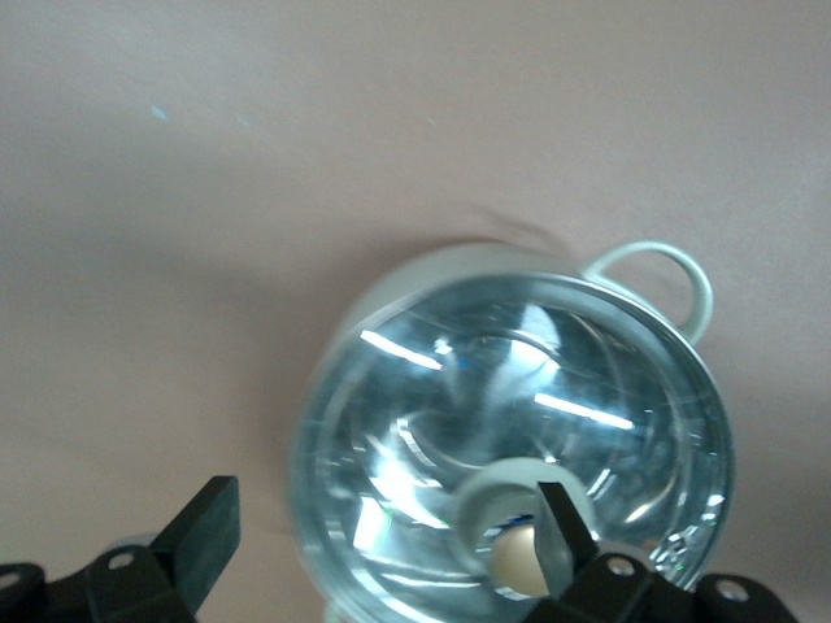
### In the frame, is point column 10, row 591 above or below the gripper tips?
below

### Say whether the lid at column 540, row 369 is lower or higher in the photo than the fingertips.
higher

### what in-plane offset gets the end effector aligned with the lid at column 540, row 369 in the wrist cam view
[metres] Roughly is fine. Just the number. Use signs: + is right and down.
0.10, -0.01

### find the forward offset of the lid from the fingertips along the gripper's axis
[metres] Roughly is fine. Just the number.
0.19

